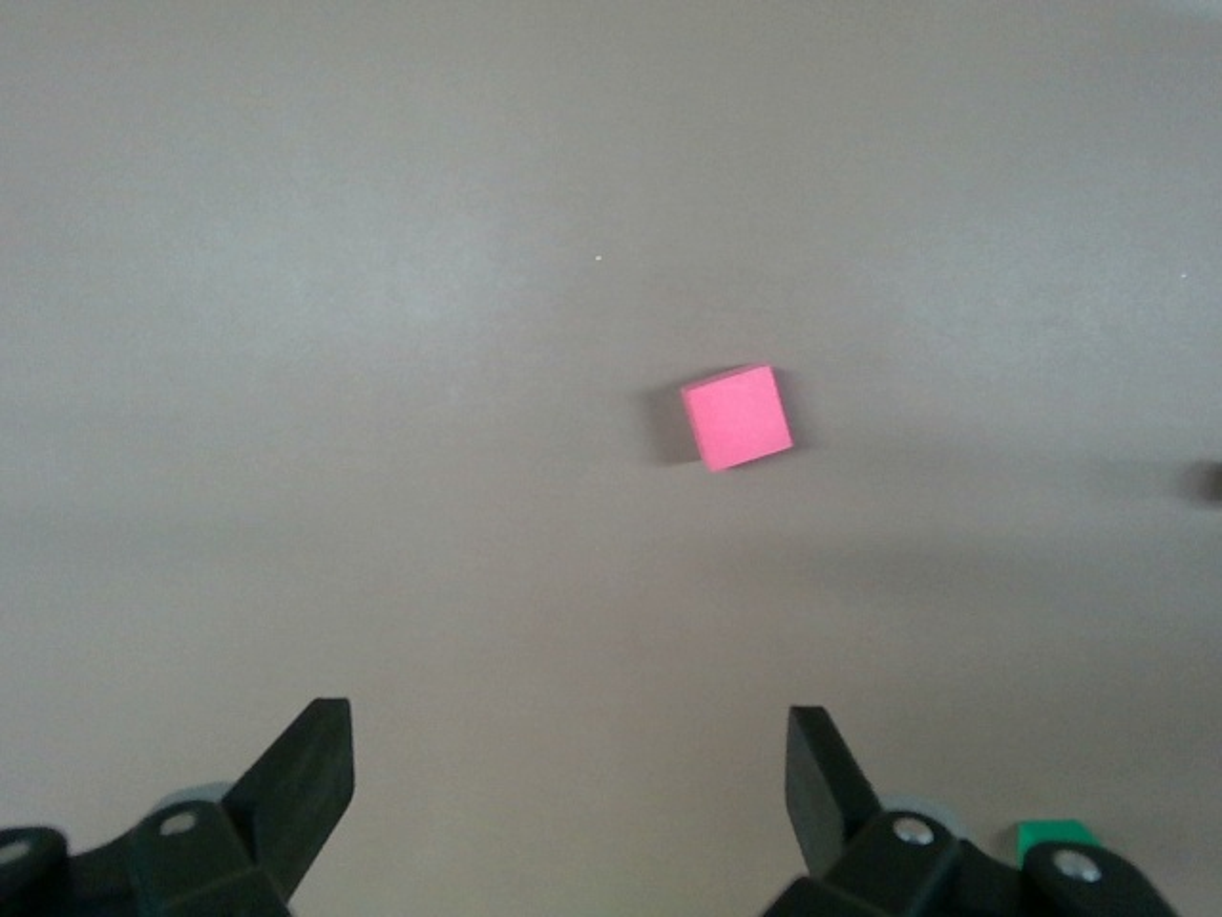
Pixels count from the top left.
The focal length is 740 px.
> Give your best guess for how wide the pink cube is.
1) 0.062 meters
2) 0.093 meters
1
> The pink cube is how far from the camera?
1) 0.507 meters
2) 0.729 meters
1
